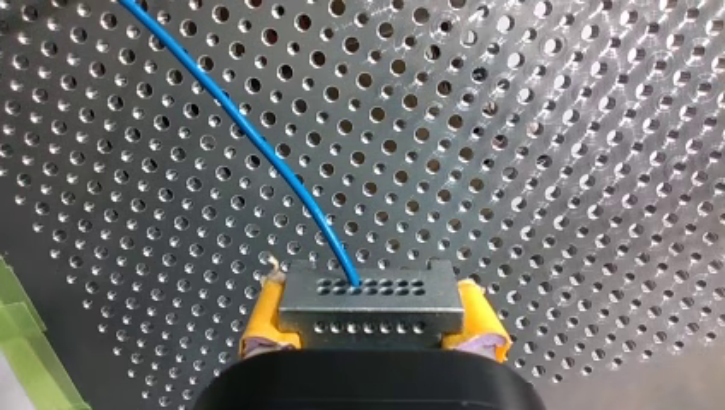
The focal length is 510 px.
What depth would a depth sensor at the camera report for the surface at (284,231)? I need it in centimeters. Tell me briefly. 32.4cm, roughly.
In this image, which is closer: the surface at (142,315) or the grey connector block at (368,294)? Tell me briefly. Looks like the grey connector block at (368,294).
Let me know the depth of the surface at (218,199). I need it in centimeters. Tell me briefly. The depth is 31.9cm.
nearer the camera? the surface at (113,55) or the surface at (356,327)
Tell me briefly. The surface at (356,327) is nearer.
Straight-line distance, the surface at (356,327) to the grey connector block at (368,294)? I need it in centimeters. Tell me briefly. Just about 0.8cm.
What's the depth to the surface at (183,101)? I need it in centimeters. Tell me briefly. Maybe 29.9cm.
